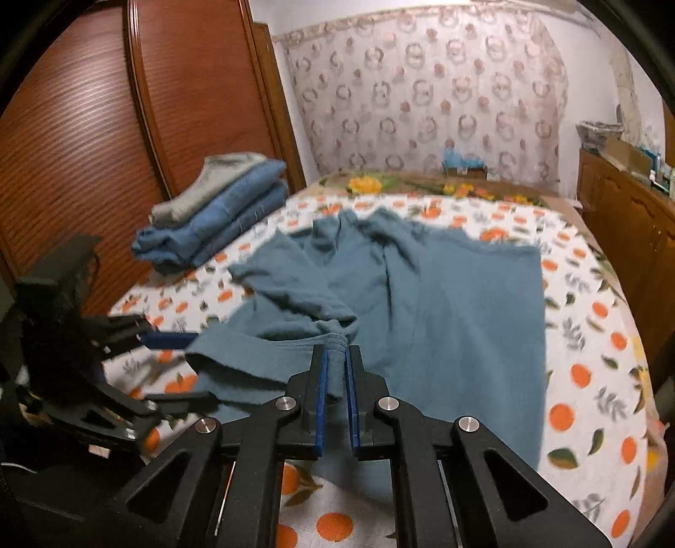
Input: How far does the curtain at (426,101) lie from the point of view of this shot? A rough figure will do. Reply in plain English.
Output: About 155 cm.
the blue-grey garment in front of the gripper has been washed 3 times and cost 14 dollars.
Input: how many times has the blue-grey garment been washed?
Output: 3 times
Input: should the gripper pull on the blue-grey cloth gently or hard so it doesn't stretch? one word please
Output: gently
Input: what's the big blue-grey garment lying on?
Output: it's lying on a bed with a white sheet printed with orange fruit and leaves.
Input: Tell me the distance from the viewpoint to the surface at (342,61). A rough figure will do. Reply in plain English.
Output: It's about 158 cm away.
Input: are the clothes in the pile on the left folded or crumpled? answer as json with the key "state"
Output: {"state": "folded"}
